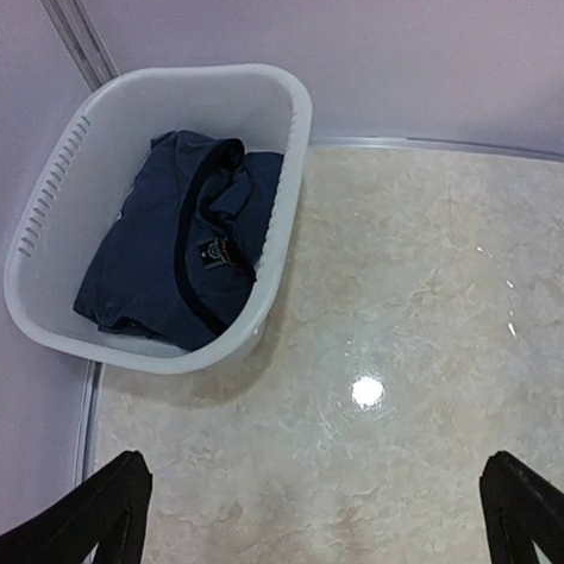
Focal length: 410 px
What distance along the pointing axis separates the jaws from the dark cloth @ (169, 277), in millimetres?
345 millimetres ahead.

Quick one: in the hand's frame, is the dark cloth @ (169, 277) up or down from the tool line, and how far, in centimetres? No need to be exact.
Move 11 centimetres down.

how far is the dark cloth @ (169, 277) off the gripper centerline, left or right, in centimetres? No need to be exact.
17 centimetres to the left, roughly.

